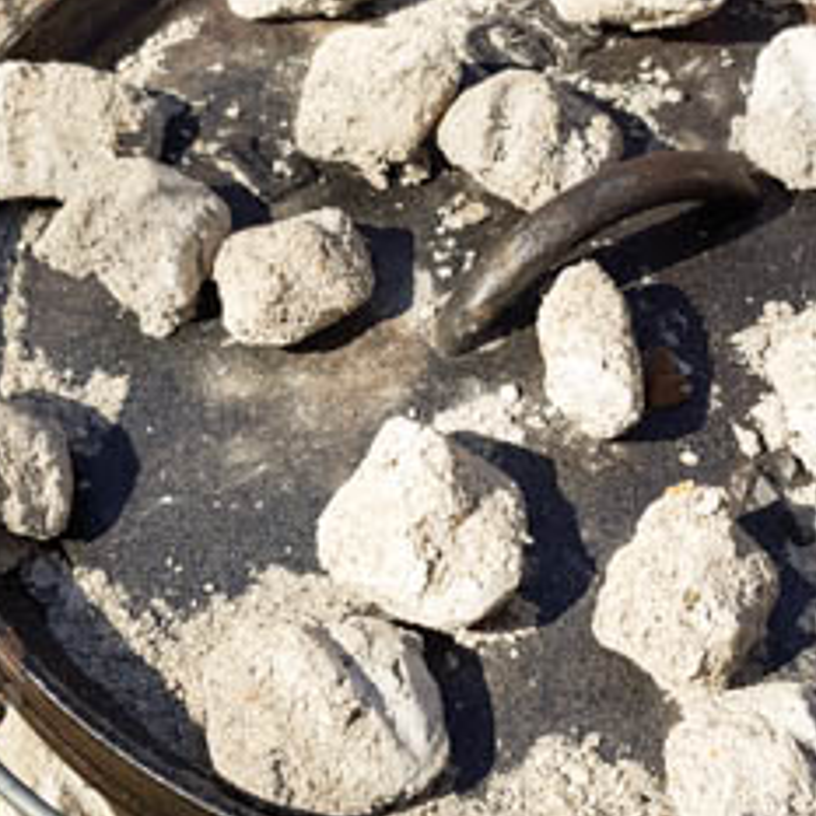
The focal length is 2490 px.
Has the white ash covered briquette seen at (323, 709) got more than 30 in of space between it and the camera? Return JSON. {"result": false}
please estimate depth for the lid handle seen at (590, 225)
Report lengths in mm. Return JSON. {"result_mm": 520}
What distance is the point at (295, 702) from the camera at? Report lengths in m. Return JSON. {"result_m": 0.49}
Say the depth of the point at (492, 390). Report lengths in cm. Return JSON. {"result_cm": 55}
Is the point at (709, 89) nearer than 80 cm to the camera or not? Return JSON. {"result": true}
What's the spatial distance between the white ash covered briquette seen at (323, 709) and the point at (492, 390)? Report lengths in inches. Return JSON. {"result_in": 4}
